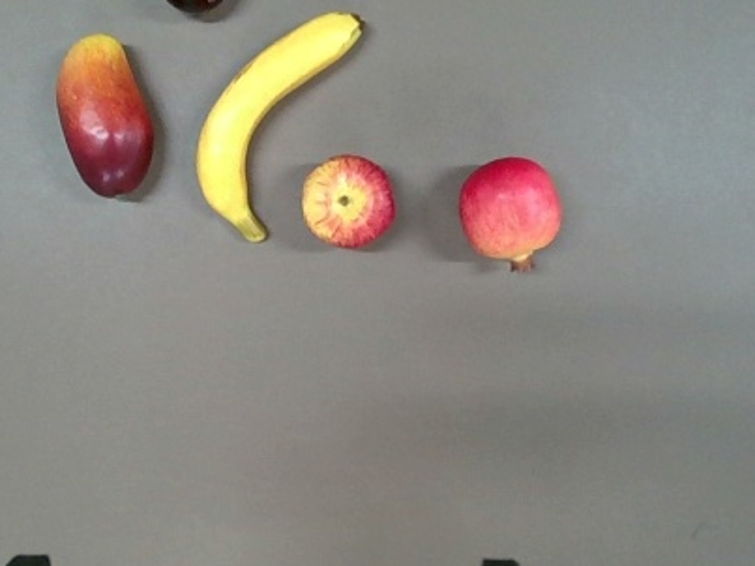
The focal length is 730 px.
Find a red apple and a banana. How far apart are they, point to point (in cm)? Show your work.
Red apple: at (349, 210), depth ≈ 53.7 cm
Banana: at (311, 47), depth ≈ 54.9 cm
Gap across the image ≈ 12.9 cm
Depth gap = 54.9 - 53.7 = 1.2 cm
Total distance = √(gap across the image² + depth gap²) = √(12.9² + 1.2²) = 13.0 cm
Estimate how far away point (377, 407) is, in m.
0.626
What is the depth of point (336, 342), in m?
0.618
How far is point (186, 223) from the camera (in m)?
0.604
